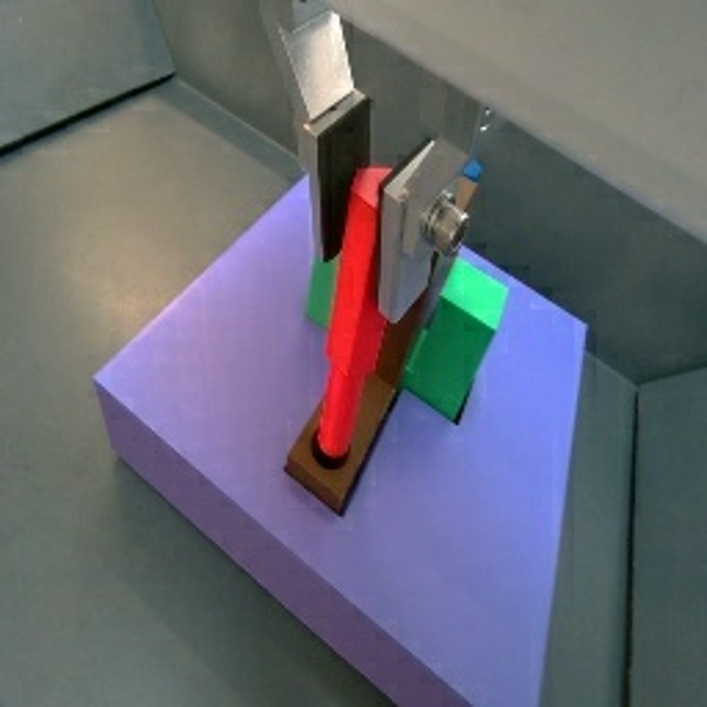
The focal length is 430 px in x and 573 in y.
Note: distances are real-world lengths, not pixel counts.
Length of the straight line joining the spot at column 241, row 349 and the spot at column 526, row 249? A rough figure will do.
The distance from the spot at column 241, row 349 to the spot at column 526, row 249 is 11 inches.
how far is the spot at column 597, row 415 from the spot at column 537, row 473 in real life
A rough figure will do.
The real-world distance between the spot at column 537, row 473 and the spot at column 597, row 415 is approximately 6 inches.
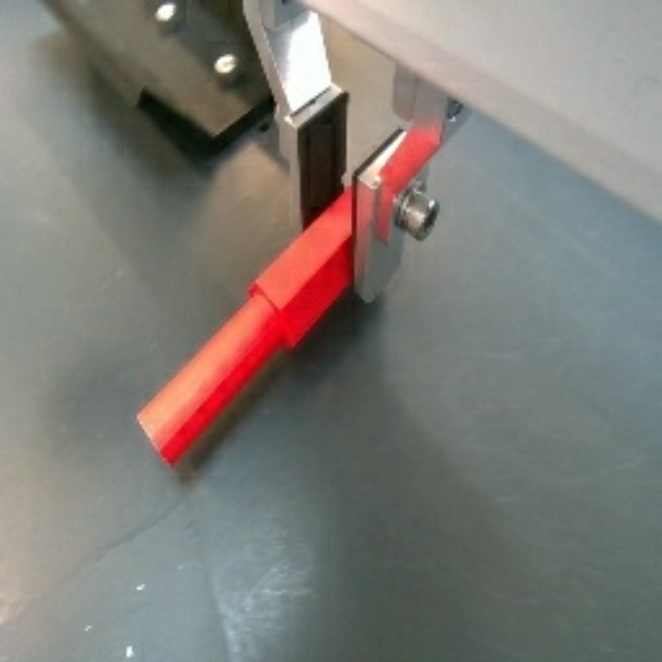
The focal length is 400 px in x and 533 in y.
Length of the straight line joining the spot at column 262, row 567 and the spot at column 272, row 358? A rough figure will do.
The distance from the spot at column 262, row 567 to the spot at column 272, row 358 is 2 inches.
how far is the spot at column 184, row 143 from the spot at column 68, row 531 in real life
A rough figure will do.
The real-world distance between the spot at column 68, row 531 and the spot at column 184, row 143 is approximately 5 inches.
